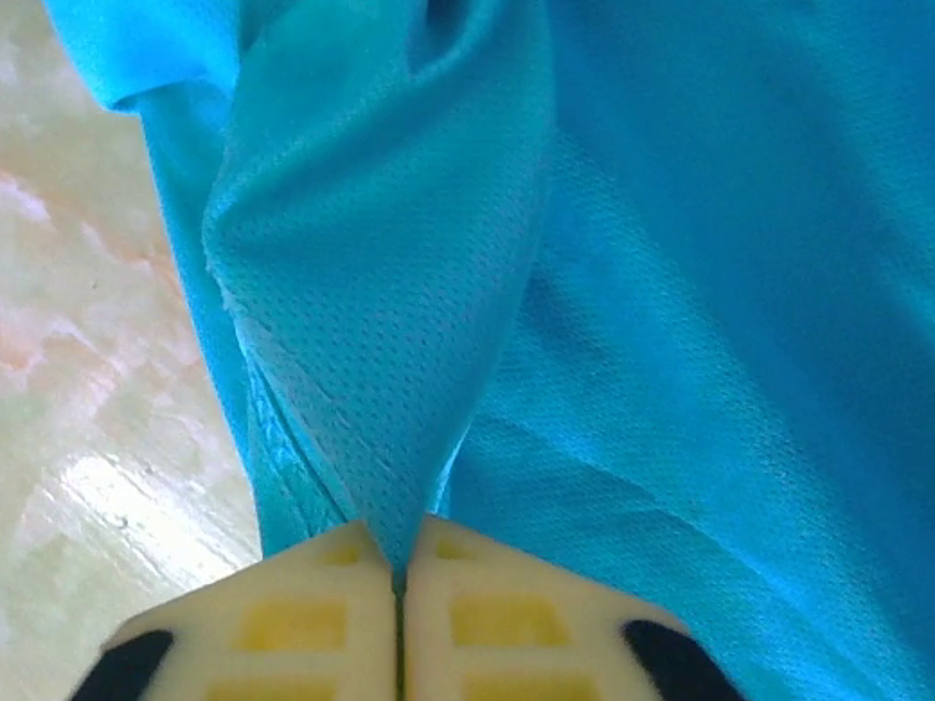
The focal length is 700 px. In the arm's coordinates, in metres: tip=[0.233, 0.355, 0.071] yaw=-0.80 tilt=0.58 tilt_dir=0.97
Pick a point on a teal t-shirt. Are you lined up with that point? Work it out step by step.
Teal t-shirt: at (667, 204)
Where the gripper would land: (429, 484)
Error right in the image ~ 0.049 m
Error up in the image ~ 0.054 m
Image right, in the arm's axes = (cos(yaw), sin(yaw)) = (cos(-0.80), sin(-0.80)) = (0.697, -0.717)
Image up, in the arm's axes = (-sin(yaw), cos(yaw)) = (0.717, 0.697)
Move = error right * image right + error up * image up = 0.049 * (0.697, -0.717) + 0.054 * (0.717, 0.697) = (0.073, 0.003) m
Target = tip + move = (0.233, 0.355) + (0.073, 0.003) = (0.306, 0.358) m
Length of the move = sqrt(0.073**2 + 0.003**2) = 0.073 m
Lined up (within 0.02 m)? 0.073 >= 0.02, so no
